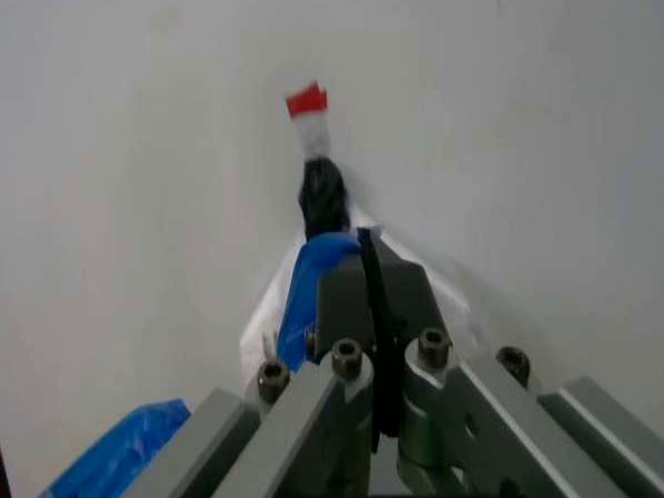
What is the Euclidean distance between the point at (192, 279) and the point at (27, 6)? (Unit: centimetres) About 50.8 centimetres
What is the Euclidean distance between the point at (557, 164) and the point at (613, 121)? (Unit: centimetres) About 6.0 centimetres
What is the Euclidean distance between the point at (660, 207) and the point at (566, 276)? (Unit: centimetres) About 9.9 centimetres
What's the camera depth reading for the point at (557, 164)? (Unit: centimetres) About 39.8 centimetres
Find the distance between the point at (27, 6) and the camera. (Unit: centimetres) About 64.1 centimetres
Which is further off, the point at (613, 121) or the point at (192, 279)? The point at (192, 279)
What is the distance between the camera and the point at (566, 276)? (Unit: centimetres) About 39.9 centimetres
